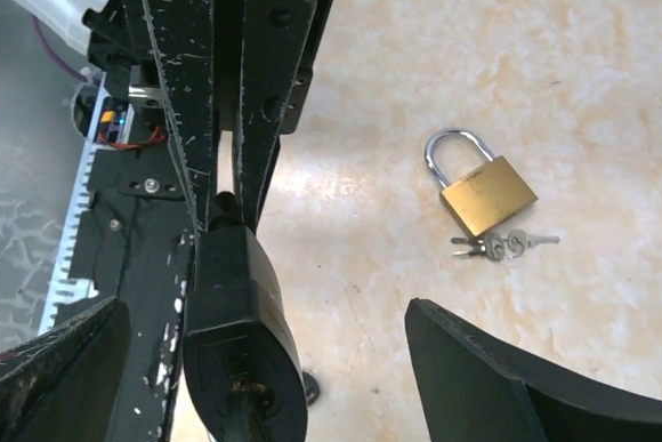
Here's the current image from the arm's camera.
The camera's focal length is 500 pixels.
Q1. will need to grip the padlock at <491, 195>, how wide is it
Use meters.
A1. 0.064

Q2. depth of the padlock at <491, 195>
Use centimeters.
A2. 42.2

